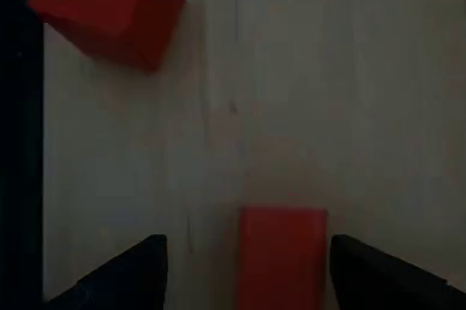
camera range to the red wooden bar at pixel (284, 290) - 4 inches
